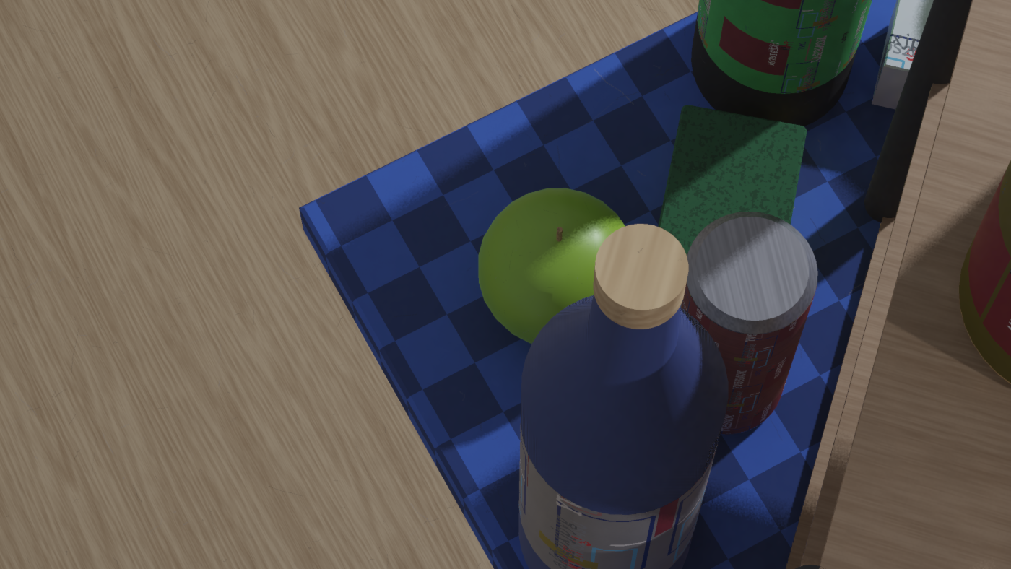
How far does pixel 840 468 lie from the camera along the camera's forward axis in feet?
2.91

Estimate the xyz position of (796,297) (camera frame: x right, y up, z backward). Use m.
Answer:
(0.115, -0.005, -0.922)

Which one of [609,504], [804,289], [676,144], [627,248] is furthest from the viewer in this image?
[676,144]

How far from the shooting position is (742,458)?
1.04 meters

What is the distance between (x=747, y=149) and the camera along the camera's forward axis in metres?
1.06

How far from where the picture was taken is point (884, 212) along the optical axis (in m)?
1.07

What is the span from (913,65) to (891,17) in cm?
16.2

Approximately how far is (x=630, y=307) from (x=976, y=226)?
126mm

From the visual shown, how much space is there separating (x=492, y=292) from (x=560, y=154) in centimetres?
10.4

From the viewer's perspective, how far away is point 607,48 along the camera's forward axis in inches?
80.73

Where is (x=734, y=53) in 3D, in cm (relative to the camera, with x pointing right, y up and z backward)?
(10.3, 10.3, -104.3)

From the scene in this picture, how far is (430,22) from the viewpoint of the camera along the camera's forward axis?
2060mm

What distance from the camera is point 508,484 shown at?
40.67 inches

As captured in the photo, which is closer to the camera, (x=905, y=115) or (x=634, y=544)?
(x=634, y=544)

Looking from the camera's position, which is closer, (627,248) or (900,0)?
(627,248)

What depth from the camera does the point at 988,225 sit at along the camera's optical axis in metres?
0.72

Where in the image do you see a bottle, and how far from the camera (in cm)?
[619,416], 81.3 cm

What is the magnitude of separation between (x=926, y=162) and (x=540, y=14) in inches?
45.35
